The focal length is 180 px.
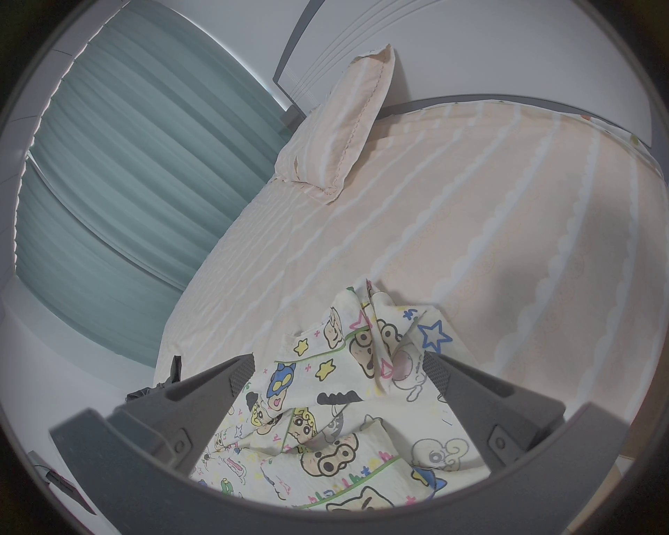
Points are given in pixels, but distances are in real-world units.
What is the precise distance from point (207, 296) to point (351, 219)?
637 mm

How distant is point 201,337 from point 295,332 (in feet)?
1.423

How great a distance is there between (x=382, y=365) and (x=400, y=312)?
0.044 m

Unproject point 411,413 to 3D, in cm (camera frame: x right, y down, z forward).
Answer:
(6.3, 11.8, 11.4)

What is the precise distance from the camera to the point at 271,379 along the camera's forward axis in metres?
0.190

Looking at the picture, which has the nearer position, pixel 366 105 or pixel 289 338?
pixel 289 338

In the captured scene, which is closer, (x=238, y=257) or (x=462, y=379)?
(x=462, y=379)

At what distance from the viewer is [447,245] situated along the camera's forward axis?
174 mm

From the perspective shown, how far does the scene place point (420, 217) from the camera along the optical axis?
0.704ft

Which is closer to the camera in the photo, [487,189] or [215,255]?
[487,189]

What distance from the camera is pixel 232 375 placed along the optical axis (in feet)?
0.224

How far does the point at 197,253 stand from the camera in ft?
4.375

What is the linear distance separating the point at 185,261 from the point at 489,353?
1.872 meters

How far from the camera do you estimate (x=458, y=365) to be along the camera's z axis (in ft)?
0.207

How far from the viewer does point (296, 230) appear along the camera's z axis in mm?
393

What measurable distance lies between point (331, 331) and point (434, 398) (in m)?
0.122

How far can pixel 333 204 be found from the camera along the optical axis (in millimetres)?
361

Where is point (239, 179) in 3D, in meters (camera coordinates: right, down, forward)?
(-0.748, -0.693, 1.230)

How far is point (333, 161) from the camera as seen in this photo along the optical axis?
376mm

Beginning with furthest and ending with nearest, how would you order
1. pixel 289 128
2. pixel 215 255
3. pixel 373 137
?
pixel 289 128
pixel 215 255
pixel 373 137

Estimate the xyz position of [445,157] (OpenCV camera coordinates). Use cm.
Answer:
(18.1, -17.8, 23.5)

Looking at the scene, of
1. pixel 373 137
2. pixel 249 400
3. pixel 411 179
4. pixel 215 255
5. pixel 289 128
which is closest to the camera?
pixel 249 400

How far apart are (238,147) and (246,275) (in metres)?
1.253
